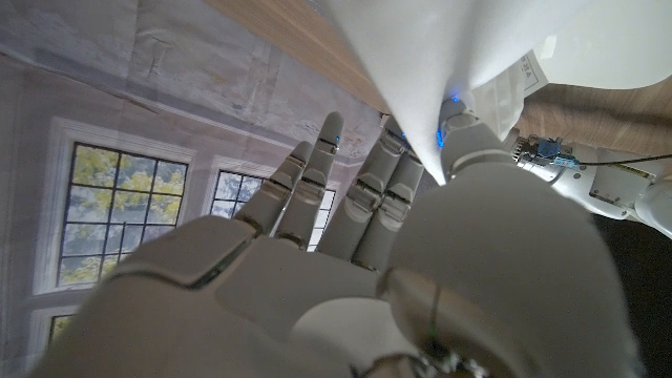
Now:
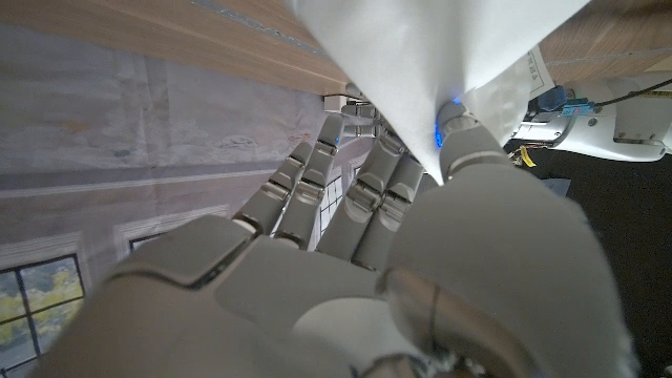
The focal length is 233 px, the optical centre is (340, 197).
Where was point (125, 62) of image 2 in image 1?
[260, 46]
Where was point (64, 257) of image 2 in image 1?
[182, 164]
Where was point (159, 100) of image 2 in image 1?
[270, 78]
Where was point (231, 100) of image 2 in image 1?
[315, 93]
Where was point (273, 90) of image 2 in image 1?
[346, 96]
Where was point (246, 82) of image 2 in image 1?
[329, 83]
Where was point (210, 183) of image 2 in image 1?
[281, 150]
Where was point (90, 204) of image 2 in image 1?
[208, 134]
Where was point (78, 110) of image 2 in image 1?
[223, 69]
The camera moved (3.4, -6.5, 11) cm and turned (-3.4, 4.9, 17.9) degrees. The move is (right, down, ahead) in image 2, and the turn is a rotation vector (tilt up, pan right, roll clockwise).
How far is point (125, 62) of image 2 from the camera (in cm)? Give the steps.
In image 1: (260, 46)
Lens distortion: small, but non-square pixels can throw off triangulation
Estimated depth: about 38.7 cm
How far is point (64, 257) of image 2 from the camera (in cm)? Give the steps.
In image 1: (182, 164)
Lens distortion: small
Without the rotation = (182, 164) rotated by (3.4, -4.9, -17.9) degrees = (146, 205)
Shift in x = 146 - 64 = 82 px
Pixels from centre = 146 - 340 = -194 px
Depth = (focal length * move right - pixels from centre * move ahead) / shift = (233 * 3.4 - (-194) * 11) / 82 = (792.2 - (-2134)) / 82 = 2926.2 / 82 = 35.7 cm
